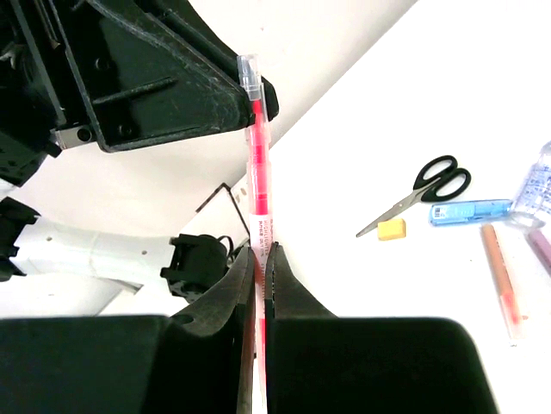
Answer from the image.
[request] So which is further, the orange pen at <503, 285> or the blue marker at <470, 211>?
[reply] the blue marker
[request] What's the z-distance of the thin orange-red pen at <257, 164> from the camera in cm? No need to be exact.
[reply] about 13 centimeters
